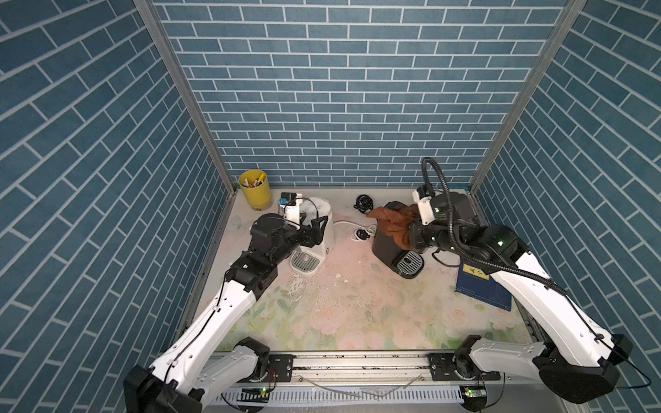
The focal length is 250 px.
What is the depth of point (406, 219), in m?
0.676
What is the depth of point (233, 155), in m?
1.125
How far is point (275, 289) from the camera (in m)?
0.912
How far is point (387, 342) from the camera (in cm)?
80.1
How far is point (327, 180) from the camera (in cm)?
124.5
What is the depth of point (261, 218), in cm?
54.5
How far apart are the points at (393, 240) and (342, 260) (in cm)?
34.8
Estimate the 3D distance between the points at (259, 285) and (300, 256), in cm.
45.4
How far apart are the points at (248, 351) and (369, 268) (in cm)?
49.3
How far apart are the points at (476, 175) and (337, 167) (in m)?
0.664
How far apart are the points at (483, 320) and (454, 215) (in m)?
0.593
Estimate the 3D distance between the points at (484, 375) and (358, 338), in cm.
38.1
